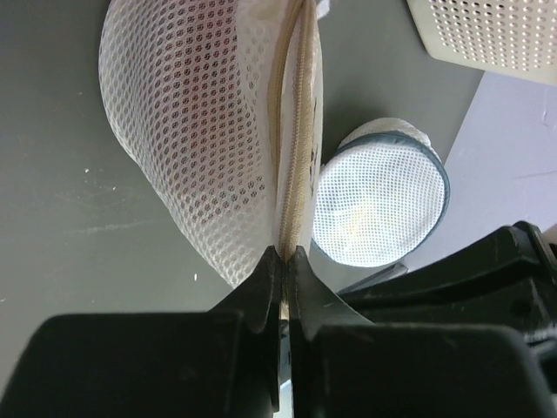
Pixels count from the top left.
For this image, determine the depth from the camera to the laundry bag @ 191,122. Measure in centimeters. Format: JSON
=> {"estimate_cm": 16.8}
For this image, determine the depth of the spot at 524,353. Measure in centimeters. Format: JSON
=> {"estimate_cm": 3.2}
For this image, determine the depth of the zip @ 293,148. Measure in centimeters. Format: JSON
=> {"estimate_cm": 12.9}
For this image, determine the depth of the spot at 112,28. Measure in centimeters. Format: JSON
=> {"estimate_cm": 17.4}
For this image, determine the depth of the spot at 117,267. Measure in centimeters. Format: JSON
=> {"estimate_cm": 25.0}
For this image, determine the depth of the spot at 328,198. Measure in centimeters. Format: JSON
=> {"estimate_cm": 35.4}
